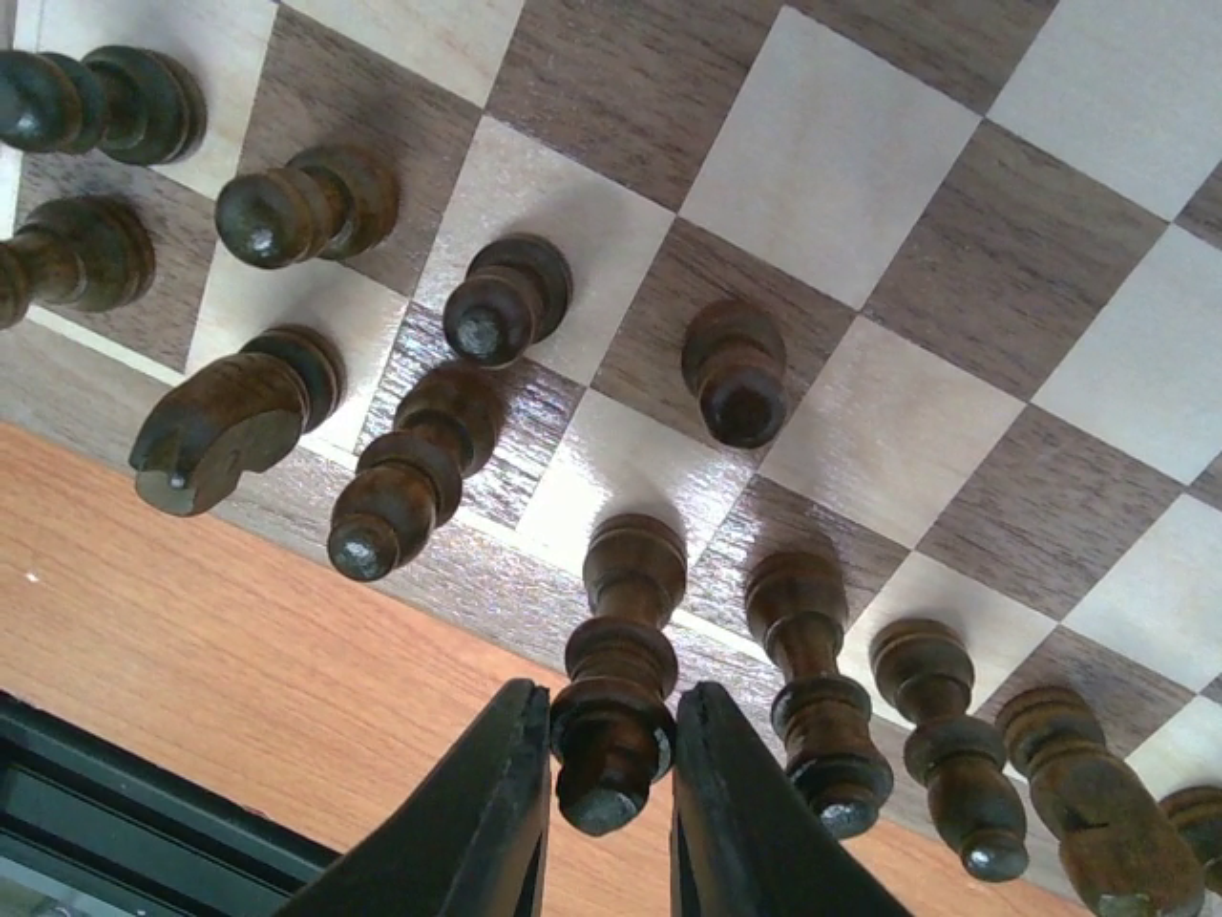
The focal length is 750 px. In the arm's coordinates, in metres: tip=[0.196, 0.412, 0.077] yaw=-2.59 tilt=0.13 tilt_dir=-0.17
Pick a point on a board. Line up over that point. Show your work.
Board: at (841, 134)
Going straight down, the gripper lands at: (621, 709)
Gap right in the picture ≈ 0.027 m
Gap up in the picture ≈ 0.067 m
Picture right, in the arm's axes = (cos(yaw), sin(yaw)) = (cos(-2.59), sin(-2.59)) = (-0.852, -0.524)
Picture up, in the arm's axes = (-sin(yaw), cos(yaw)) = (0.524, -0.852)
Move = gap right × picture right + gap up × picture up = 0.027 × (-0.852, -0.524) + 0.067 × (0.524, -0.852) = (0.012, -0.071) m
Target = tip + move = (0.196, 0.412) + (0.012, -0.071) = (0.208, 0.341) m
Distance to move = √(0.012² + (-0.071)²) = 0.072 m
Lined up to begin with (within 0.02 m)? 0.072 ≥ 0.02, so no
